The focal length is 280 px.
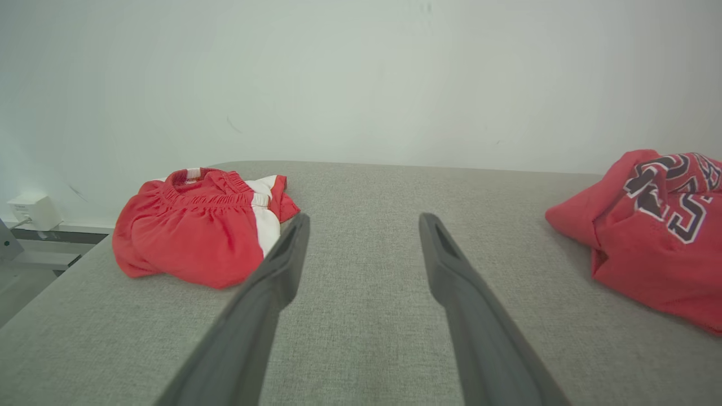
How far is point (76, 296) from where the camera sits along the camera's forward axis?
0.232 m

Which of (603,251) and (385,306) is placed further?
(603,251)

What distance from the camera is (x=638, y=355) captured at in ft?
0.619

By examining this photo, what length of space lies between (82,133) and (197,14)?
0.399 meters

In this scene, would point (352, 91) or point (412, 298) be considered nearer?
point (412, 298)

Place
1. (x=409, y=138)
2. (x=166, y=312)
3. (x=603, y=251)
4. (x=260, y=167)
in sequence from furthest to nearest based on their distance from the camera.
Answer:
1. (x=409, y=138)
2. (x=260, y=167)
3. (x=603, y=251)
4. (x=166, y=312)

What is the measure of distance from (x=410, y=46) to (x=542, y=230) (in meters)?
0.414

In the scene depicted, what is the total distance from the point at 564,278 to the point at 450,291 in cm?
23.0

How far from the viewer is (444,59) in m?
0.523

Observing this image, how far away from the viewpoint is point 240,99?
0.561m

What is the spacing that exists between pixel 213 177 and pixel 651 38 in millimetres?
820

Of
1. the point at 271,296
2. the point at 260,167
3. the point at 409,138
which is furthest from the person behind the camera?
the point at 409,138

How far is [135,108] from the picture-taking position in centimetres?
57.0

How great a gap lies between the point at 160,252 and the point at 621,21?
32.05 inches

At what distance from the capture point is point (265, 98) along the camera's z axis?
22.09 inches

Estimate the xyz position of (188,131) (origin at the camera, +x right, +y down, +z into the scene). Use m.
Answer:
(-0.383, -0.185, 0.593)

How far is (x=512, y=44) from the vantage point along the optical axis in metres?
0.508

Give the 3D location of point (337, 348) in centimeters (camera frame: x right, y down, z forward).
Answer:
(-1.7, 9.5, 19.2)

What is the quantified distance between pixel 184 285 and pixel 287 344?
114 millimetres

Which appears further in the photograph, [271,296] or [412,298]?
[412,298]

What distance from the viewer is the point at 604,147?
1.969ft

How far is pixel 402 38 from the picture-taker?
0.507 m

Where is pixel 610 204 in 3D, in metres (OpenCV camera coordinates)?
(0.229, -0.010, 0.244)
